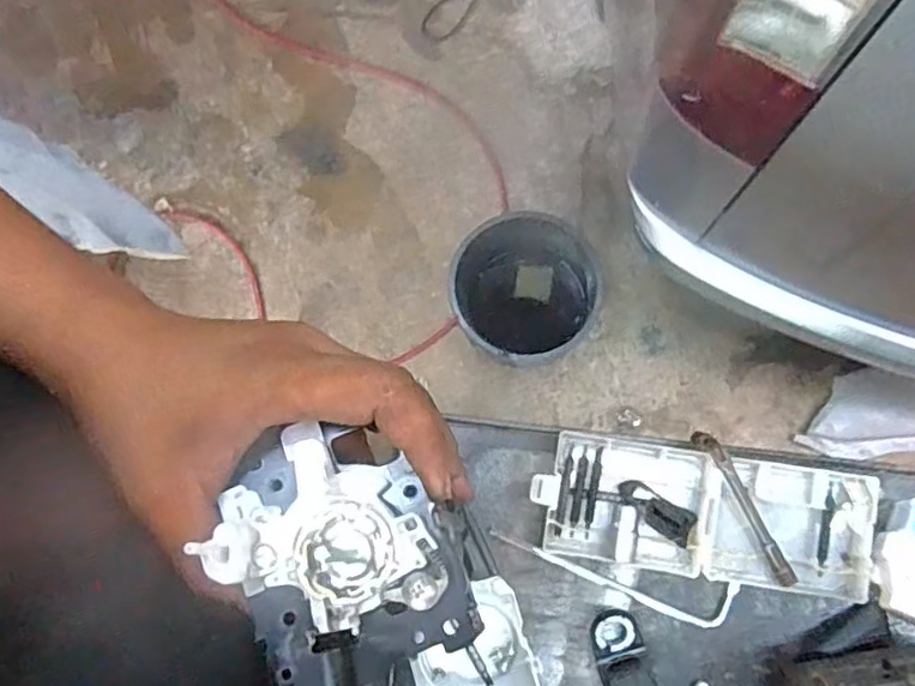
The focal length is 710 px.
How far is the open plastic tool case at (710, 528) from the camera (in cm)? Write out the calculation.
Edges: (530, 487), (873, 541)
True size ≈ 24.4 cm
Size in the image = √((873 - 530)² + (541 - 487)²) = 347 px
Depth = focal length · true size / size in the image = 710 · 24.4 / 347 = 49.9 cm
